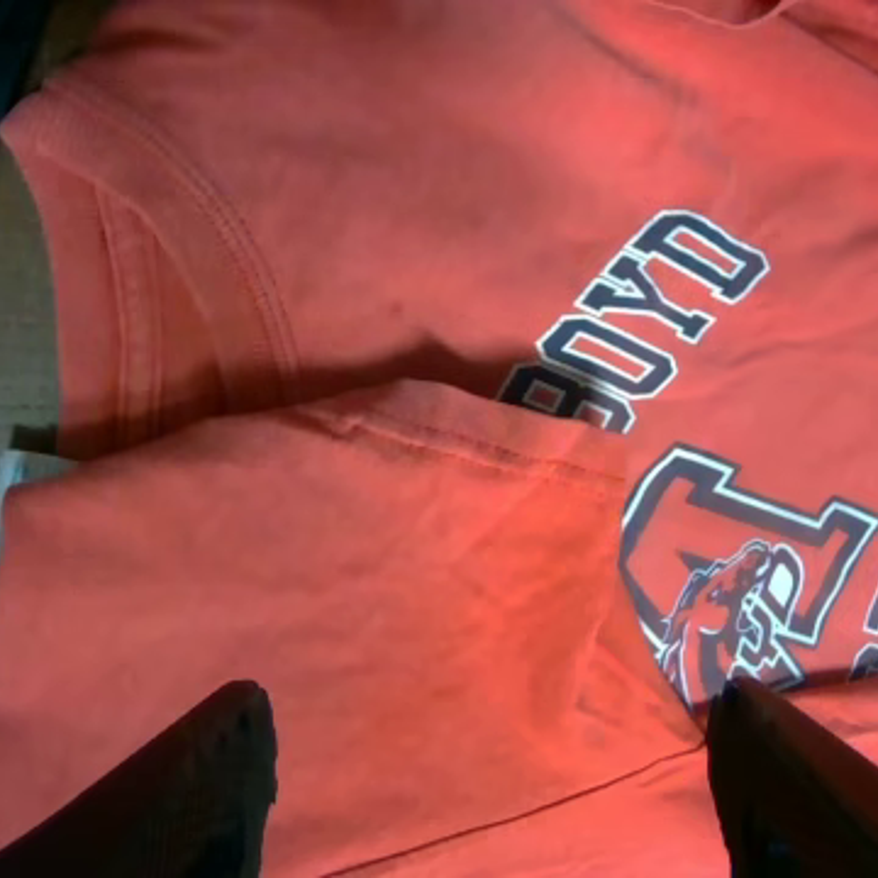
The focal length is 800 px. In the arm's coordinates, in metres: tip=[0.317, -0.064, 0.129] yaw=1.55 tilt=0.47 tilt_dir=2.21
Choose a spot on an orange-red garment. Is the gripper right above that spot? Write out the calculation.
Orange-red garment: at (832, 240)
Spot straight below the gripper: (317, 496)
Offset right in the image: about 0.179 m
Offset up in the image: about 0.072 m
Image right, in the arm's axes = (cos(yaw), sin(yaw)) = (cos(1.55), sin(1.55)) = (0.021, 1.000)
Image up, in the arm's axes = (-sin(yaw), cos(yaw)) = (-1.000, 0.021)
Move = offset right * image right + offset up * image up = 0.179 * (0.021, 1.000) + 0.072 * (-1.000, 0.021) = (-0.068, 0.181) m
Goal = tip + move = (0.317, -0.064) + (-0.068, 0.181) = (0.249, 0.117) m
Distance to move = sqrt((-0.068)^2 + 0.181^2) = 0.193 m
Lined up (within 0.02 m)? 0.193 >= 0.02, so no
